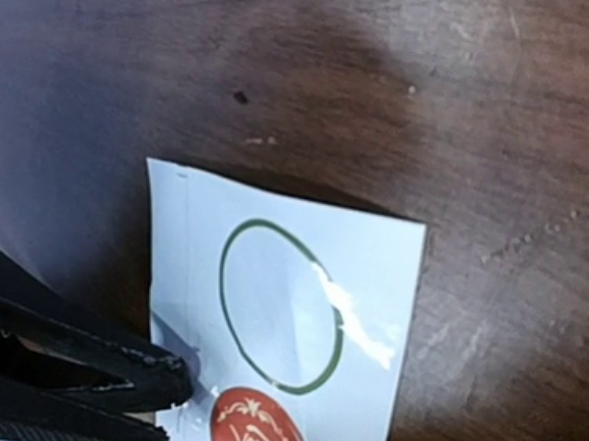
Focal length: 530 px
Looking at this photo, would you say the spot at (x=391, y=424) is nearer to the camera than the spot at (x=29, y=331)? Answer yes or no.
=> yes
Can you tell me whether the spot at (x=11, y=98) or the spot at (x=171, y=261) is closer to the camera?
=> the spot at (x=171, y=261)
Is the spot at (x=49, y=112) farther from the camera than the spot at (x=333, y=132), or is it the other way around?
=> the spot at (x=49, y=112)
What is the distance between the camera and the spot at (x=482, y=377)?
=> about 6.9 centimetres
Give me the direct distance from the spot at (x=171, y=261) to the spot at (x=482, y=377).
=> about 7.4 centimetres
Please give distance of the spot at (x=391, y=424) from the spot at (x=49, y=112).
=> about 14.4 centimetres
